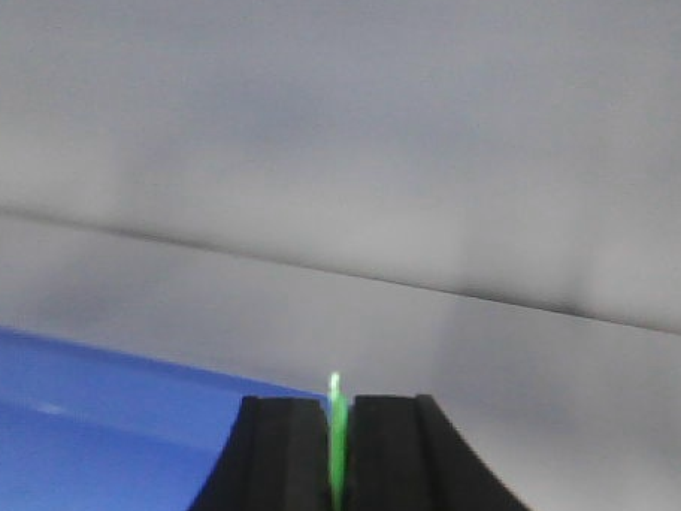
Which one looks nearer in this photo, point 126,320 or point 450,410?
point 450,410

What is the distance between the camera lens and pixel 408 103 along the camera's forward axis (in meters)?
0.48

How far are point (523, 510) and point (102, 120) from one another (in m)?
0.53

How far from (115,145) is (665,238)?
1.287ft

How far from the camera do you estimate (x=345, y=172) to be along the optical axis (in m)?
0.51

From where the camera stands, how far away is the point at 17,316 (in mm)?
480

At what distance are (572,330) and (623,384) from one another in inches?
2.28

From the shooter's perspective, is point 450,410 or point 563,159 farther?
point 563,159

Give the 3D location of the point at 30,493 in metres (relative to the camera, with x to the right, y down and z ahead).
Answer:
(-0.141, 0.109, 0.337)

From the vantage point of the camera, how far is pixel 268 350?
1.488ft

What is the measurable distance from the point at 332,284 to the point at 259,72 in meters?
0.16

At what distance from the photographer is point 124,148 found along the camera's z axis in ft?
1.83

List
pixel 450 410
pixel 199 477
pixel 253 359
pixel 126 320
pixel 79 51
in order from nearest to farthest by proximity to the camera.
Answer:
pixel 199 477, pixel 450 410, pixel 253 359, pixel 126 320, pixel 79 51

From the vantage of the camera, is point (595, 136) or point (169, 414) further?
point (595, 136)

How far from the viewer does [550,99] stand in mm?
450

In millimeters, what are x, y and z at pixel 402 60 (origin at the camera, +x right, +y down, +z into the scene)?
(39, -123, 467)

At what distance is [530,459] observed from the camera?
14.78 inches

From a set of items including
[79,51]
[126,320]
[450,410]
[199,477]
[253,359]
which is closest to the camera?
[199,477]

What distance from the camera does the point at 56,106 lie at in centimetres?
56.2

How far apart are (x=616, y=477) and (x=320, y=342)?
0.607 ft

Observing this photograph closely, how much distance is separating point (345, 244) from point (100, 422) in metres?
0.22

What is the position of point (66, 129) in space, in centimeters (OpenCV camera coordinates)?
(-21.1, -9.7, 56.8)

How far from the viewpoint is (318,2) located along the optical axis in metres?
0.47
